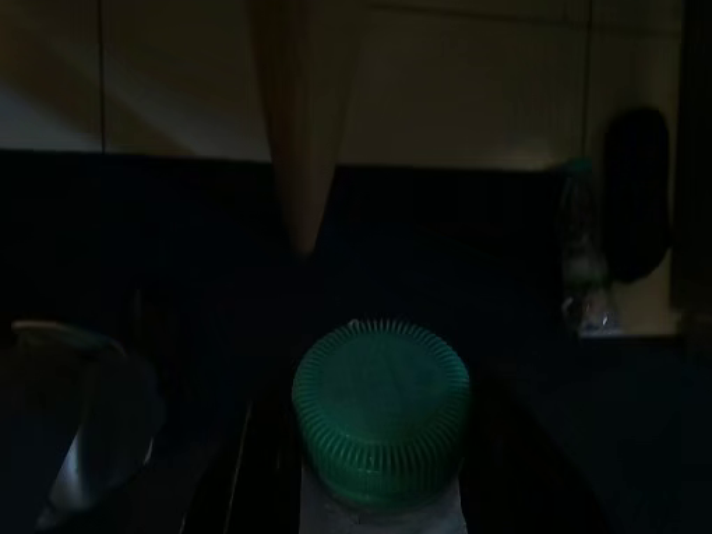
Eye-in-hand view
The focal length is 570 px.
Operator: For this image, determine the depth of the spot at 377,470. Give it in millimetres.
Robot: 78 millimetres
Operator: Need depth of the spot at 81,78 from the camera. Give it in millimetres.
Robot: 562 millimetres
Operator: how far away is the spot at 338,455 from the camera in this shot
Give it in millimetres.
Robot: 78 millimetres
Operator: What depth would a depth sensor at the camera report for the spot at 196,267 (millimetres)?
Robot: 579 millimetres
